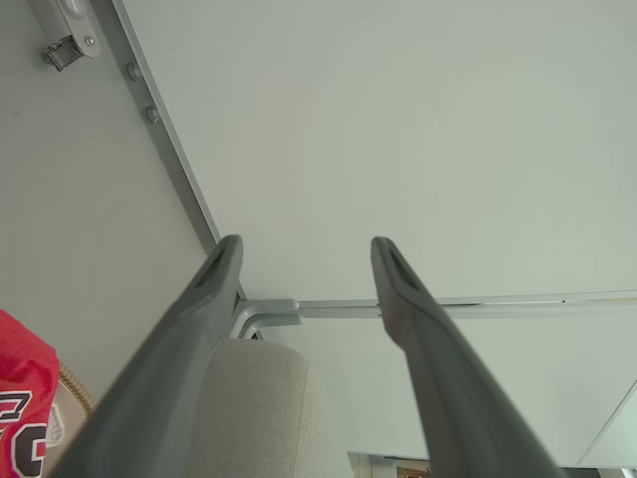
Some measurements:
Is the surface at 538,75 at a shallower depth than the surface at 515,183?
Yes.

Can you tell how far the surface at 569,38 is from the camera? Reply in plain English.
That's 49.0 centimeters.

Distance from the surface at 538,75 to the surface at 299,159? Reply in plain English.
About 43.4 centimeters, straight-line.

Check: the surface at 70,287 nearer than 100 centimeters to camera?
Yes.

